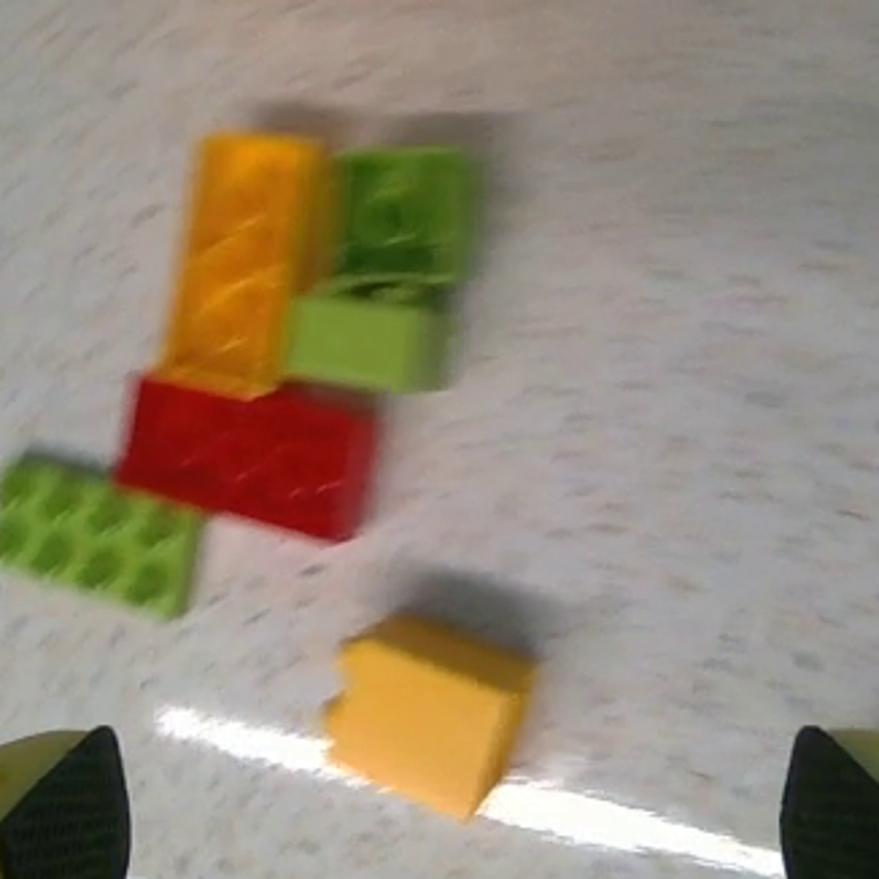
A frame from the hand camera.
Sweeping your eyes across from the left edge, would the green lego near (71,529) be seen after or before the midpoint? before
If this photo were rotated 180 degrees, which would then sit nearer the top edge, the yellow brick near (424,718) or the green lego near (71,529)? the yellow brick
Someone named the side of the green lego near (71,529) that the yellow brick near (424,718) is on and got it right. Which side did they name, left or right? right
